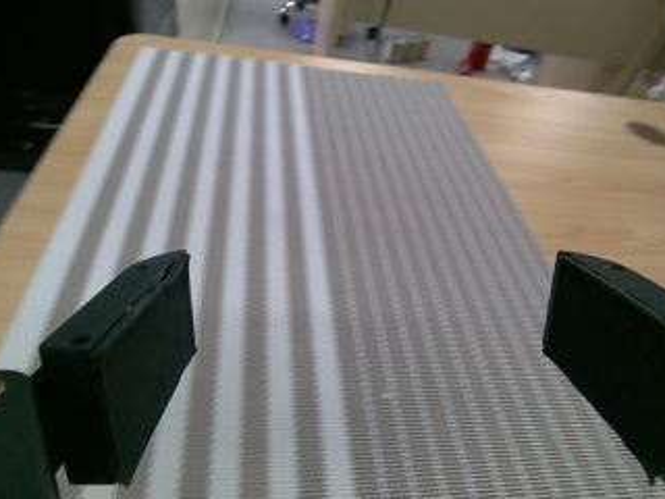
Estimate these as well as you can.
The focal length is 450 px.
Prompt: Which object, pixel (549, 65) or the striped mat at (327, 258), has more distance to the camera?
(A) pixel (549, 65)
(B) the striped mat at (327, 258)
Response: (A)

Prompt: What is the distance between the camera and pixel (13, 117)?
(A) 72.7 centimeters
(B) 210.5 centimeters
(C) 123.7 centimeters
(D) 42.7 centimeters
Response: (C)

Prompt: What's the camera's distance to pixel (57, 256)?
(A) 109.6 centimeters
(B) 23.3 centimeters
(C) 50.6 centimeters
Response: (B)

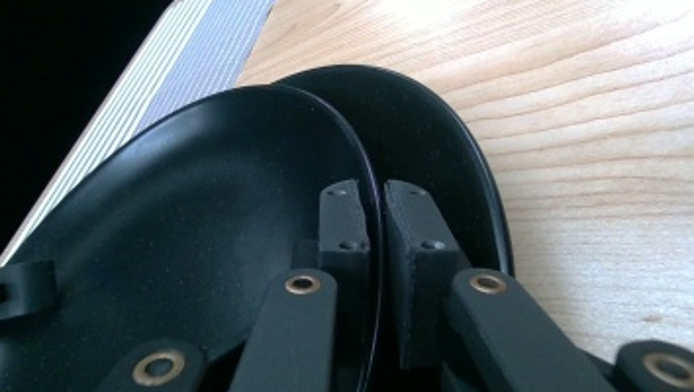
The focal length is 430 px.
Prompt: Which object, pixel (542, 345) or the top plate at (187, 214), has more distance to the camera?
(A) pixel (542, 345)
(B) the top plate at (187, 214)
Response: (B)

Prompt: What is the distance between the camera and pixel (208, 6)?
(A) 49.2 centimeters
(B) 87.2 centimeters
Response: (A)

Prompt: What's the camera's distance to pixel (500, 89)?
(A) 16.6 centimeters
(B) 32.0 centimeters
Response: (A)

